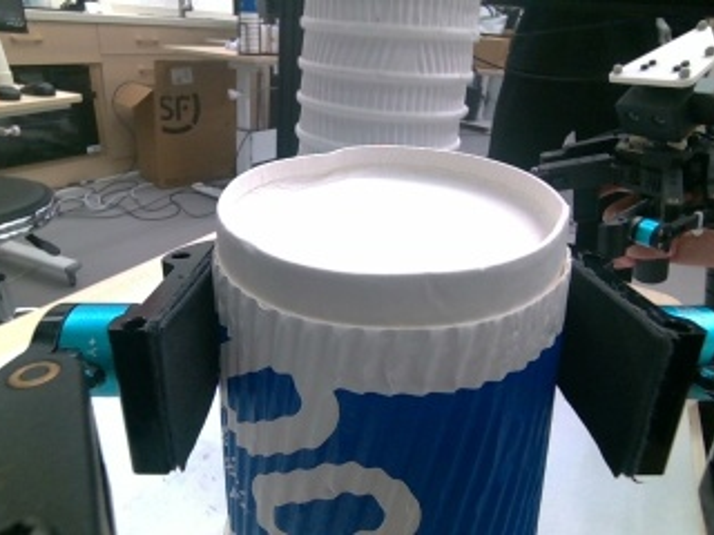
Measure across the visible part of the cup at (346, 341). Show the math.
Physical span: about 5.4 cm
Endpoints: (224, 341), (554, 341)
Span in the image = 554 - 224 = 330 px
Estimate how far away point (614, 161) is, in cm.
33.8
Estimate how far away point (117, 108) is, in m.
2.577
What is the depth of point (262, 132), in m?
2.317
